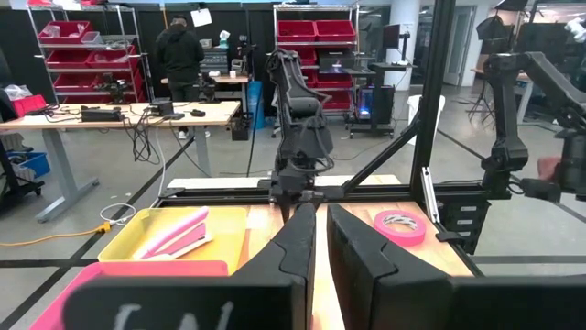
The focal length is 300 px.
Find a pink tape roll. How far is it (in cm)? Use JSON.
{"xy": [406, 238], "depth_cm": 66.3}
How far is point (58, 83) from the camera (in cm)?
376.4
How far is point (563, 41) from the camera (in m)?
3.565
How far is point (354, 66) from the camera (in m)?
3.740
